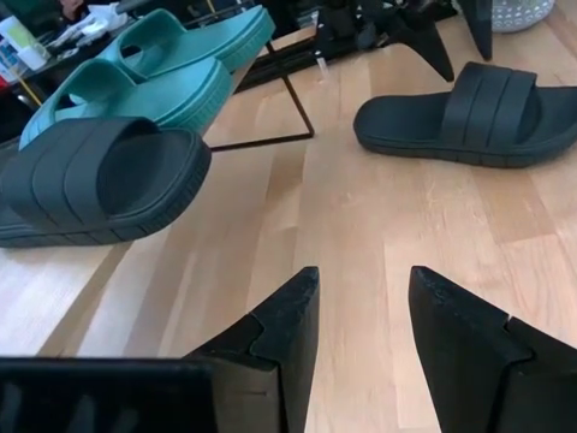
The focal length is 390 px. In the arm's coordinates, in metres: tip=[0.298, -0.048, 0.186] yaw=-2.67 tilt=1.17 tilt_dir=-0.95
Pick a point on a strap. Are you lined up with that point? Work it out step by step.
Strap: at (492, 89)
Spot straight below the gripper: below the image
Offset right in the image ≈ 0.114 m
Offset up in the image ≈ 0.277 m
Image right, in the arm's axes = (cos(yaw), sin(yaw)) = (cos(-2.67), sin(-2.67)) = (-0.891, -0.454)
Image up, in the arm's axes = (-sin(yaw), cos(yaw)) = (0.454, -0.891)
Move = offset right × image right + offset up × image up = 0.114 × (-0.891, -0.454) + 0.277 × (0.454, -0.891) = (0.024, -0.299) m
New position = tip + move = (0.298, -0.048) + (0.024, -0.299) = (0.322, -0.347) m
Length of the move = √(0.024² + (-0.299)²) = 0.300 m
Lined up (within 0.02 m)? 0.300 ≥ 0.02, so no
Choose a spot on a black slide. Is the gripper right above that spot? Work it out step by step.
Black slide: at (99, 184)
Spot straight below the gripper: below the image
Offset right in the image ≈ -0.152 m
Offset up in the image ≈ 0.113 m
Image right, in the arm's axes = (cos(yaw), sin(yaw)) = (cos(-2.67), sin(-2.67)) = (-0.891, -0.454)
Image up, in the arm's axes = (-sin(yaw), cos(yaw)) = (0.454, -0.891)
Move = offset right × image right + offset up × image up = -0.152 × (-0.891, -0.454) + 0.113 × (0.454, -0.891) = (0.187, -0.032) m
New position = tip + move = (0.298, -0.048) + (0.187, -0.032) = (0.485, -0.080) m
Length of the move = √(0.187² + (-0.032)²) = 0.190 m
Lined up (within 0.02 m)? 0.190 ≥ 0.02, so no
